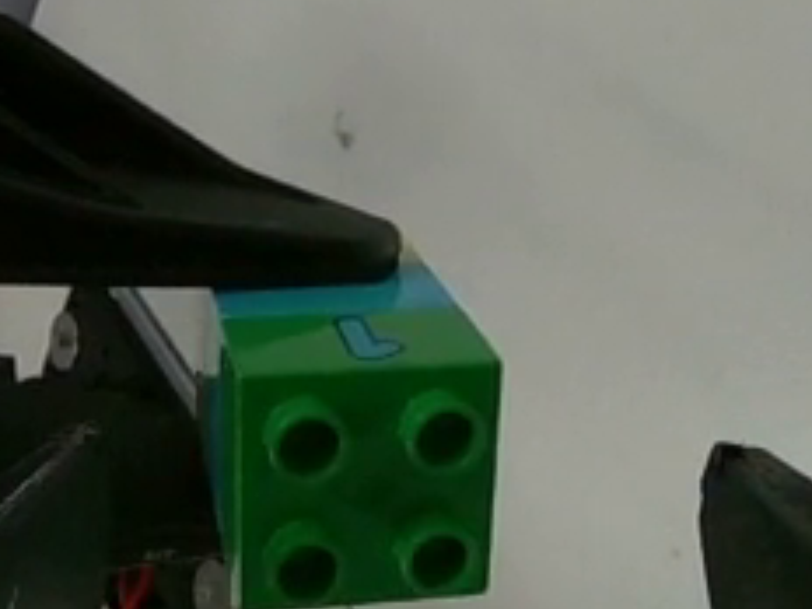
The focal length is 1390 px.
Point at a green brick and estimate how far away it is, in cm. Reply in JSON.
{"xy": [358, 456], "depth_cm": 15.8}
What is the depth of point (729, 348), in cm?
39.1
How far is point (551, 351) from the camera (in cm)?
44.5
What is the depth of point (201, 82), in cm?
61.7
